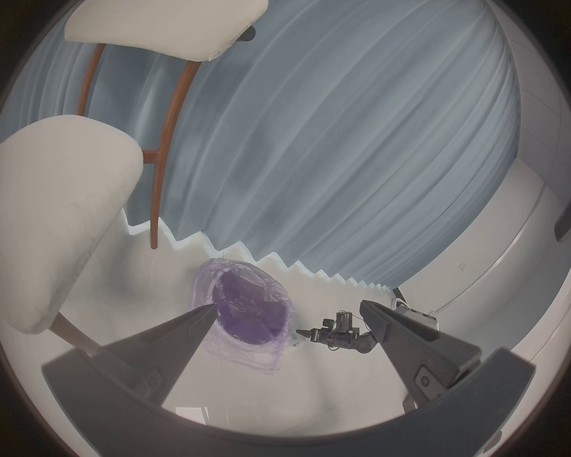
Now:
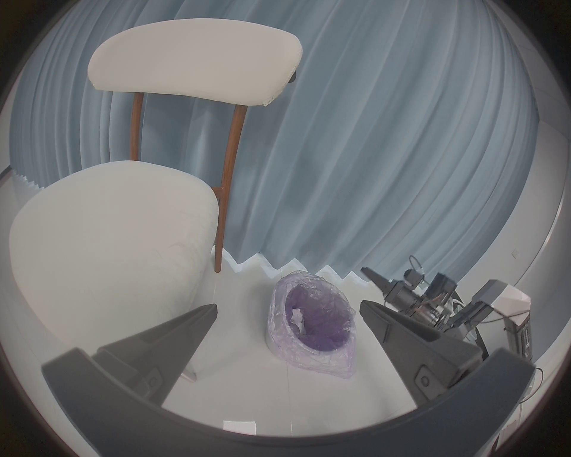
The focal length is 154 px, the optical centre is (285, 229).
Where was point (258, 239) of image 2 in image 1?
[201, 216]
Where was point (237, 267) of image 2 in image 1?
[176, 244]
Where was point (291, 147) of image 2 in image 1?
[246, 119]
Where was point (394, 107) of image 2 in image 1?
[367, 101]
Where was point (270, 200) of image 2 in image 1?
[216, 174]
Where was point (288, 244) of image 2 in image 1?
[230, 225]
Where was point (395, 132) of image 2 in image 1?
[361, 125]
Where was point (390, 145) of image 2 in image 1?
[354, 137]
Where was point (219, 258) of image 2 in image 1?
[154, 232]
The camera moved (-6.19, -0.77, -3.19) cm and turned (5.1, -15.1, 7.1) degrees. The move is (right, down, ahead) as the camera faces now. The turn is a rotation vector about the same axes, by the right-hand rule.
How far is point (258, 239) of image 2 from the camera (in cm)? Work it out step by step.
Same point in image 1: (201, 216)
Lens distortion: too large to triangulate
Depth ≈ 68.8 cm
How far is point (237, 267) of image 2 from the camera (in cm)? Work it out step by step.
Same point in image 1: (176, 244)
Lens distortion: too large to triangulate
Depth ≈ 70.9 cm
